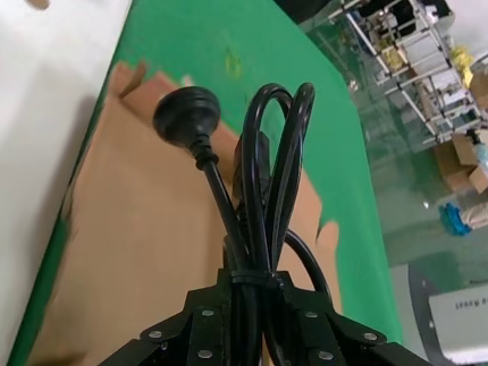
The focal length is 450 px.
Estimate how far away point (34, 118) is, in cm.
35.3
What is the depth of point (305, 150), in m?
0.714
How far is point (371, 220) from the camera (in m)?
0.791
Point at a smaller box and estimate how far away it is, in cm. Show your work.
Location: (460, 168)
Opposite edges: (449, 142), (470, 188)
Size in pixels = sqrt((470 - 449)^2 + (188 - 142)^2) = 51 px
True size: about 57.1 cm
Distance = focal length * true size / size in pixels = 450 * 57.1 / 51 = 503.8 cm
